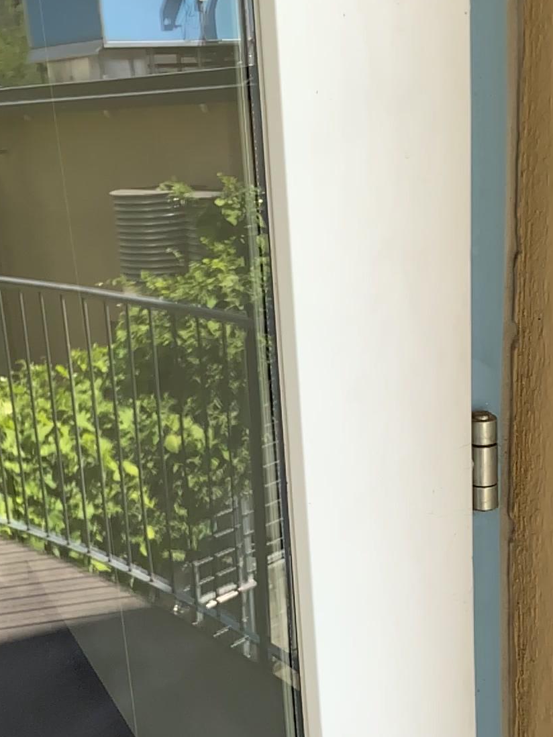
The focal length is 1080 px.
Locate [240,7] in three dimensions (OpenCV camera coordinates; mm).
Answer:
(-21, -214, 663)

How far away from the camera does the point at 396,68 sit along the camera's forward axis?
646mm

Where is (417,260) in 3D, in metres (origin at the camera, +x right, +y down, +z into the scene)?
(0.09, -0.07, 0.68)

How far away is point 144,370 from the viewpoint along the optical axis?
1863 millimetres

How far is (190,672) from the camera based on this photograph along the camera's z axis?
2.05 m

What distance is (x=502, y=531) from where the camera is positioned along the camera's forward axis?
0.78m

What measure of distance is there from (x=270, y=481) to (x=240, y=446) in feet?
3.03

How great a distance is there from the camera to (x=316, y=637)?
71 cm

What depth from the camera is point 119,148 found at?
1917 mm

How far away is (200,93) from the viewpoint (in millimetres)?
1605

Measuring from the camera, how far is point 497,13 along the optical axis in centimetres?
70

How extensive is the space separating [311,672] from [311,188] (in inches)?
12.6

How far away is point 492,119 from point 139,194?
48.3 inches

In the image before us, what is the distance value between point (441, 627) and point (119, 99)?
4.34 feet

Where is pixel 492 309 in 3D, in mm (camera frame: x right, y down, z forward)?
(148, -40, 744)

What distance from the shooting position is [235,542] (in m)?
1.81
